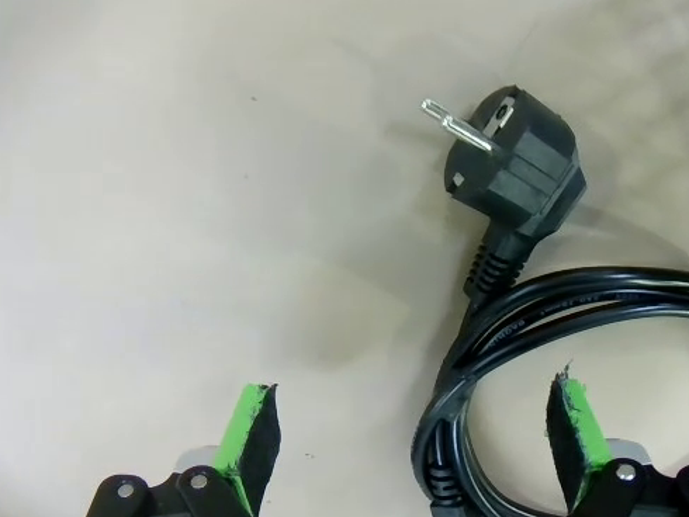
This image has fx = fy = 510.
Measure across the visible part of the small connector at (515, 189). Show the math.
Actual size ≈ 3.7 cm
Edge pixels: (462, 202), (583, 174)
Size in the image = √((583 - 462)² + (202 - 174)²) = 124 px
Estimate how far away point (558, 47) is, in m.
0.158
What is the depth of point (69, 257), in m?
0.166
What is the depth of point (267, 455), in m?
0.133
